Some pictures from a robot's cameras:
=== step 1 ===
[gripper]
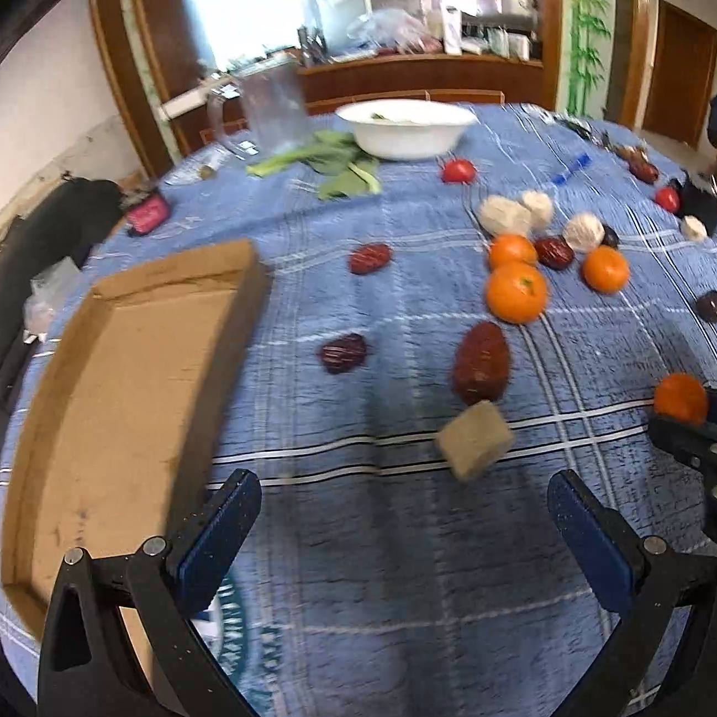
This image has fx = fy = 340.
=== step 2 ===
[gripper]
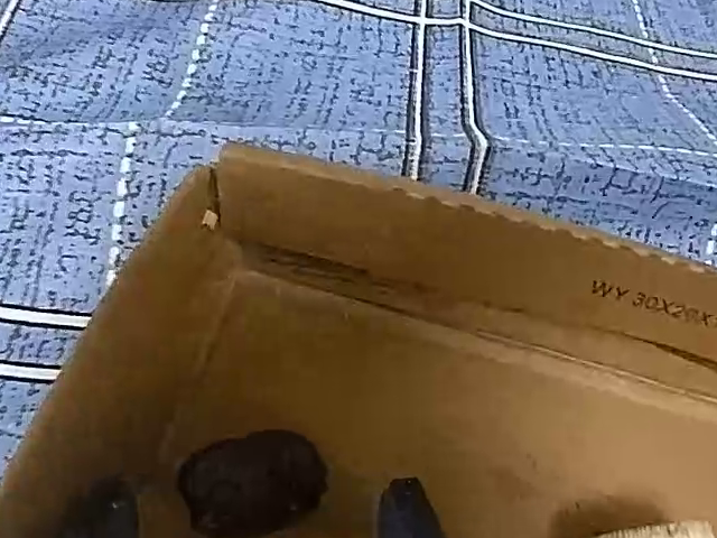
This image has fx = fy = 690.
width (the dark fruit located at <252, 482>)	2 centimeters
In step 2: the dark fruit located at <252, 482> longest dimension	3 centimeters
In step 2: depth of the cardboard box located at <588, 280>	12 centimeters
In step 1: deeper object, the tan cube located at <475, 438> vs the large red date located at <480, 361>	the large red date
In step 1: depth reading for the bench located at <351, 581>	12 centimeters
